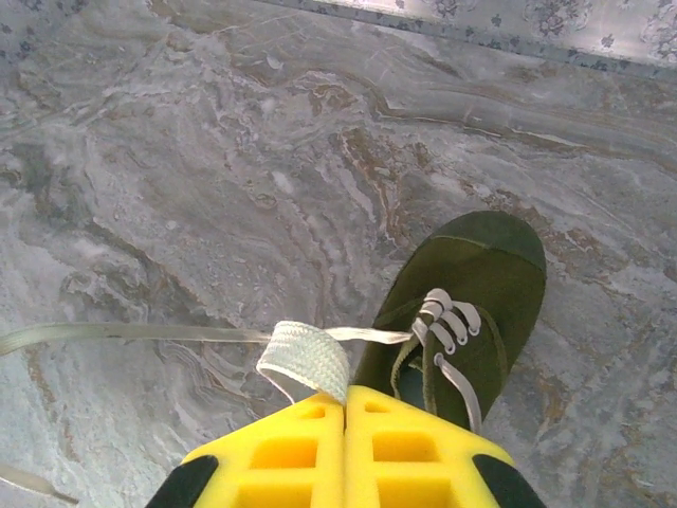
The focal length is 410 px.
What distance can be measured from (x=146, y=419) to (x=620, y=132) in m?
0.487

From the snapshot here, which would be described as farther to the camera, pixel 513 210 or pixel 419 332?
pixel 513 210

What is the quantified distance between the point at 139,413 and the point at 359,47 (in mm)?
443

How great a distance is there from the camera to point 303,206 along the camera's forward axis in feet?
1.275

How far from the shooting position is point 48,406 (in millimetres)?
325

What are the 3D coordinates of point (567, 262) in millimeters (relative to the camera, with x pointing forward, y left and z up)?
(336, -186, -7)

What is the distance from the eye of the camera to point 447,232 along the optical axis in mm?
321

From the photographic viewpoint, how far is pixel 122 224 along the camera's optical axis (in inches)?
15.81

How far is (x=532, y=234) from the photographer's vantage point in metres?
0.311

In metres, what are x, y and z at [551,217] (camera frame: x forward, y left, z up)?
(0.356, -0.183, 0.032)

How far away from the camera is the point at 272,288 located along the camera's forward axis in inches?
13.90

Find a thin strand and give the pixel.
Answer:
[127, 333]

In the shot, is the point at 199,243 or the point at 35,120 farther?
the point at 35,120

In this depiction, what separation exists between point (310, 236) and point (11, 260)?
0.962 feet

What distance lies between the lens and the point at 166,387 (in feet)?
1.058

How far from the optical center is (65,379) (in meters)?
0.334

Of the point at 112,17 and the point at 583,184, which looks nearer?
the point at 583,184

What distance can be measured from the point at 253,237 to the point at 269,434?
12.50 inches
